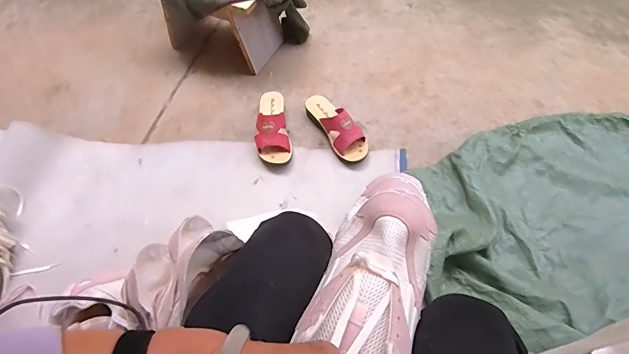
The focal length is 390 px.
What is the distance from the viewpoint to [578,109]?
1.07 meters

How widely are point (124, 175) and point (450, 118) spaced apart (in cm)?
86.1

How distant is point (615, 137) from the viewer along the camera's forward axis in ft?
3.24

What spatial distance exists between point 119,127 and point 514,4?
1310mm

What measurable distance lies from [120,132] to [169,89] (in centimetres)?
18.0

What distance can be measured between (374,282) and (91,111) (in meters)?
1.00

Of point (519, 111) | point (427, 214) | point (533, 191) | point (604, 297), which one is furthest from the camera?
point (519, 111)

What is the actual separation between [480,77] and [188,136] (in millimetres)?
854

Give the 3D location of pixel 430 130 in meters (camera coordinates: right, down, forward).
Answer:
(0.306, -0.123, 1.033)

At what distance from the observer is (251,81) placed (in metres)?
1.12

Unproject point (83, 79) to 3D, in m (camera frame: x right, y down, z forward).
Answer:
(-0.670, -0.282, 1.132)

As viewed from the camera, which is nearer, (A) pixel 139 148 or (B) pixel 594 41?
(A) pixel 139 148

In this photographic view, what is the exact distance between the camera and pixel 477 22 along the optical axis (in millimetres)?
1266

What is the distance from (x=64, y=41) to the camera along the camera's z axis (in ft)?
4.01

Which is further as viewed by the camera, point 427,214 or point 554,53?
point 554,53

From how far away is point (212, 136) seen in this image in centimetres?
102.7

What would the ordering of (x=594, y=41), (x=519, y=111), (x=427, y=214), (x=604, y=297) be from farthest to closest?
(x=594, y=41) → (x=519, y=111) → (x=604, y=297) → (x=427, y=214)

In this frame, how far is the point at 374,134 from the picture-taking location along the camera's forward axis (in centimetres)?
101.8

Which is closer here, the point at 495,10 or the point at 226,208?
the point at 226,208

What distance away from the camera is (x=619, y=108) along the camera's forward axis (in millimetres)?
1051

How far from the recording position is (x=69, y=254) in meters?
0.87

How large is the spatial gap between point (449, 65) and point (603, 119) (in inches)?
16.50

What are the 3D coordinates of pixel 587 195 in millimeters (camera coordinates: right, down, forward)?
(643, 42, 923)
